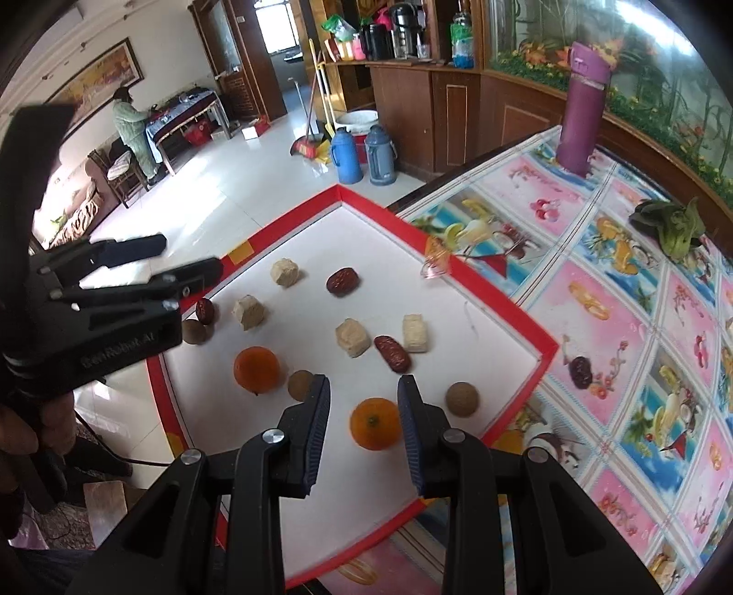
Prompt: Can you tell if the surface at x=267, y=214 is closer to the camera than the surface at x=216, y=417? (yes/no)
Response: no

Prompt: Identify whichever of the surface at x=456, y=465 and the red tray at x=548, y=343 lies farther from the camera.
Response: Checking the surface at x=456, y=465 against the red tray at x=548, y=343, the farther from the camera turns out to be the red tray at x=548, y=343.

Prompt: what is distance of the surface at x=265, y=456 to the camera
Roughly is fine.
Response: The z-distance from the camera to the surface at x=265, y=456 is 66 mm.

